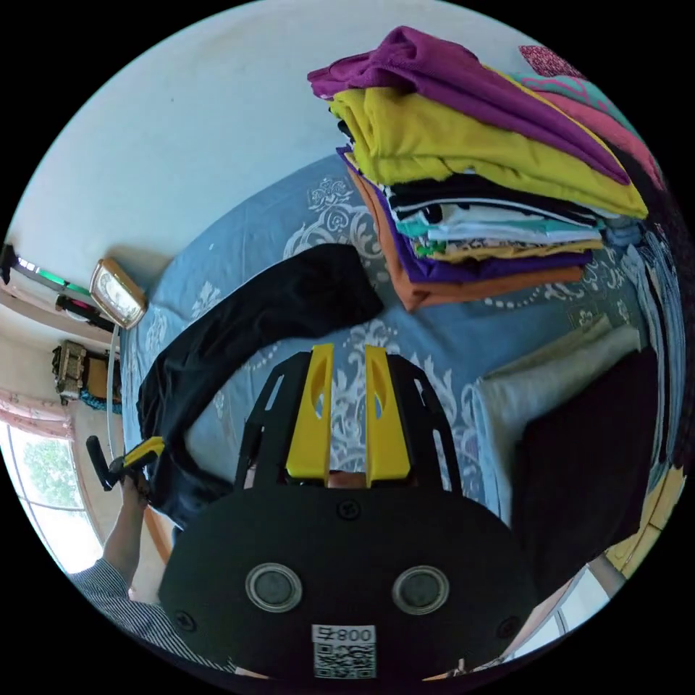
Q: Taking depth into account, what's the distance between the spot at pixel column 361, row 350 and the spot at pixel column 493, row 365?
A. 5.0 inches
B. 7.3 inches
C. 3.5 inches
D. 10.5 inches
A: B.
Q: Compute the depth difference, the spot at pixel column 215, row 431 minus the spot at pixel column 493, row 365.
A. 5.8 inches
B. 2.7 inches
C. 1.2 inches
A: A.
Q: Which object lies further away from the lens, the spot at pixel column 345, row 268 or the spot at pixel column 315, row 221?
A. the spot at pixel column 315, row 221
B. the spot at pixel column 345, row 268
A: A.
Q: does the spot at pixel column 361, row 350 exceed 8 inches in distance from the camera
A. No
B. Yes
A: B.
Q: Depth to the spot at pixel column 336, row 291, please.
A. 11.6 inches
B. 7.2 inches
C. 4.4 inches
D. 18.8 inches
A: A.
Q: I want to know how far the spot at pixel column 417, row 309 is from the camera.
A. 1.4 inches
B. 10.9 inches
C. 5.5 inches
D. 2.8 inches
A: B.
